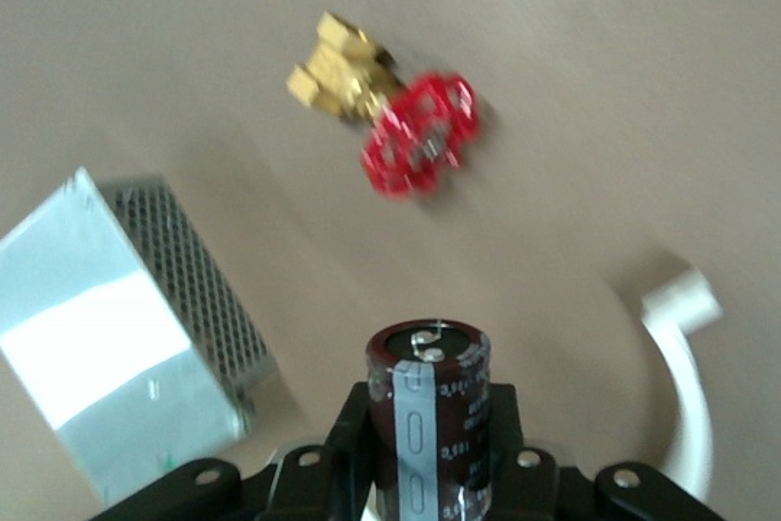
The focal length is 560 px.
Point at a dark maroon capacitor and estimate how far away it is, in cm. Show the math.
Pixel: (430, 426)
Edges: (377, 432), (488, 429)
Span in the image = sqrt((488 - 377)^2 + (432 - 429)^2) = 111 px
Physical span ≈ 2.6 cm
Distance = focal length * physical span / span in the image = 560 * 2.6 / 111 = 13.1 cm
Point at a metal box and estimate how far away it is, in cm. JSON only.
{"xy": [123, 333], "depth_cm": 24.1}
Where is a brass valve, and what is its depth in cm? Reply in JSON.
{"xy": [388, 120], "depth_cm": 18.6}
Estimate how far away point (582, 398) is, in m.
0.24
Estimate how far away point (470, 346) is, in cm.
13.3
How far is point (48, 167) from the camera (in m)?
0.28
